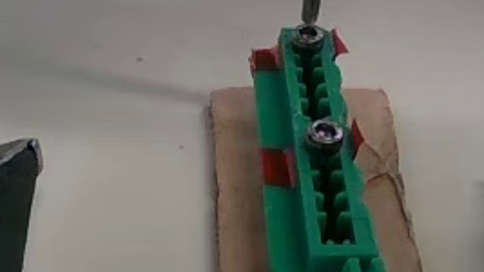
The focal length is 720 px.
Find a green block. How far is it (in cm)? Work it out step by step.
Position in the image: (321, 234)
Endpoints: (262, 197), (360, 175)
Size in the image = sqrt((360 - 262)^2 + (197 - 175)^2) = 100 px
Real size ≈ 1.3 cm
Depth = focal length * real size / size in the image = 720 * 1.3 / 100 = 9.4 cm
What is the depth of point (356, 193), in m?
0.092
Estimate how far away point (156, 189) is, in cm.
11.3
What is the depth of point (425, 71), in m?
0.131
